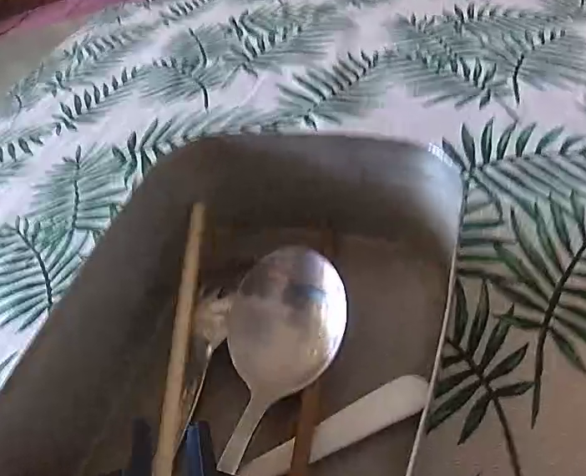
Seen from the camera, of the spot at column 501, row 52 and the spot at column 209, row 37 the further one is the spot at column 209, row 37.
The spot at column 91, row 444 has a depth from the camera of 6.5 inches.
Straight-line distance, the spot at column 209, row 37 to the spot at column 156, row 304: 13.0 inches.
